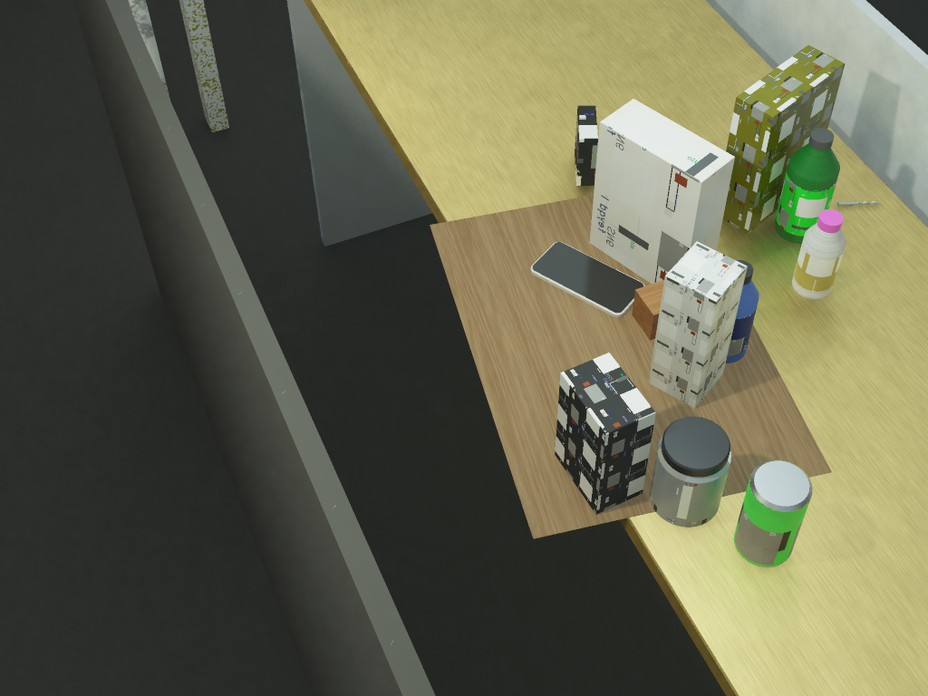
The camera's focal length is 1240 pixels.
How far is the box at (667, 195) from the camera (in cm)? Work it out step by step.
Actual size ≈ 17.6 cm
Edge pixels: (595, 181), (724, 207)
Apparent size = sqrt((724 - 595)^2 + (207 - 181)^2) = 132 px
Depth = focal length * actual size / apparent size = 1240 * 17.6 / 132 = 165.3 cm
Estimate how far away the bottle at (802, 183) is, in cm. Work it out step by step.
Actual size ≈ 6.4 cm
Edge pixels: (785, 179), (833, 191)
Apparent size = sqrt((833 - 785)^2 + (191 - 179)^2) = 49 px
Depth = focal length * actual size / apparent size = 1240 * 6.4 / 49 = 162.0 cm
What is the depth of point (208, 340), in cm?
156.7
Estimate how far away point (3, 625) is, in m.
2.12
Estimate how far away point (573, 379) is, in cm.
136.7
